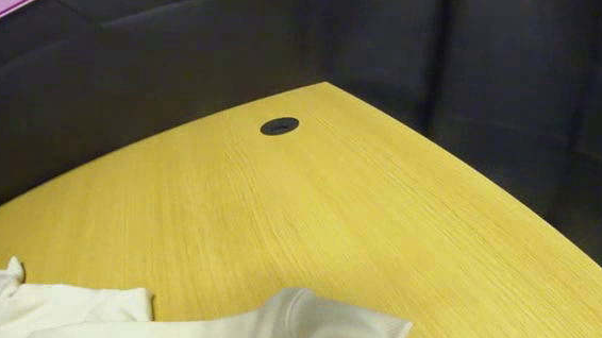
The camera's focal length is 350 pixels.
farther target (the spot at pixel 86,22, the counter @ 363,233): The spot at pixel 86,22.
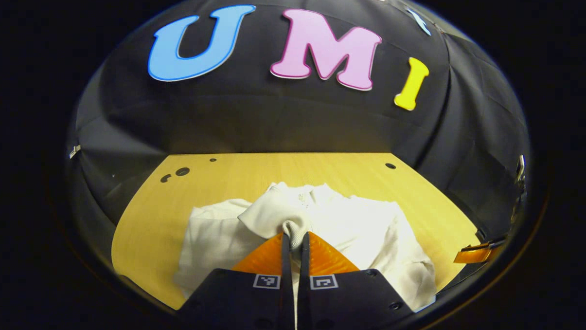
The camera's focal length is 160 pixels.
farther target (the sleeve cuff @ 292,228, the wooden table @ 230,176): The wooden table.
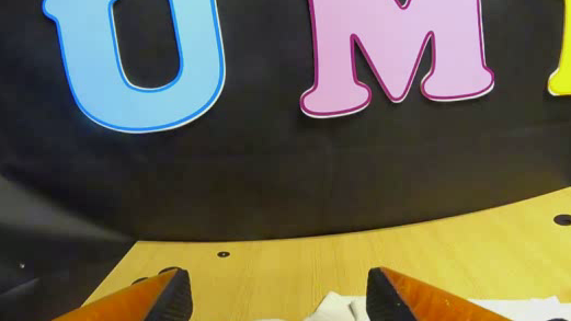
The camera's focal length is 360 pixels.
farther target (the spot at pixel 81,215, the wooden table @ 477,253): The spot at pixel 81,215.
